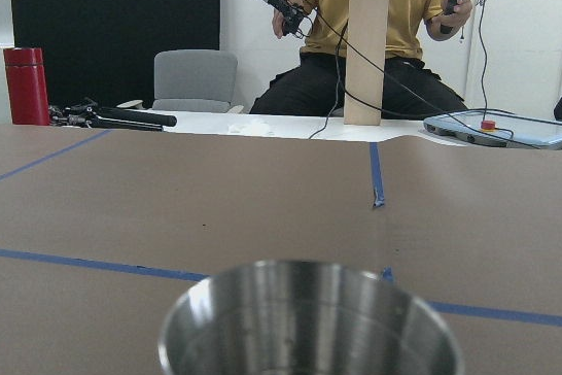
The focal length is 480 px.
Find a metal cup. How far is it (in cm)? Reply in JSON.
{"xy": [271, 329], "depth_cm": 10.3}
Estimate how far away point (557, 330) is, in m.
0.265
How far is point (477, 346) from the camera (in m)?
0.252
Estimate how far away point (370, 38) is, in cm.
120.5
